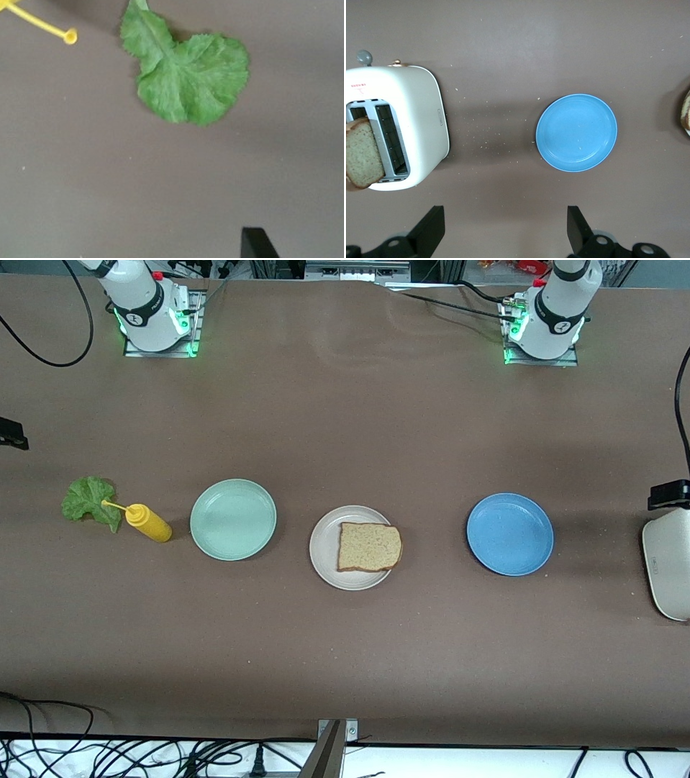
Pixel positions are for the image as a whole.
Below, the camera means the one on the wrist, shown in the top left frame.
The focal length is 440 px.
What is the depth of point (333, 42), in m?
0.469
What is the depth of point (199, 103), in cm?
49.0
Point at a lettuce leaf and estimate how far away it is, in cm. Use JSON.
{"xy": [183, 67], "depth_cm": 47.6}
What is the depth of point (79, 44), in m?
0.485
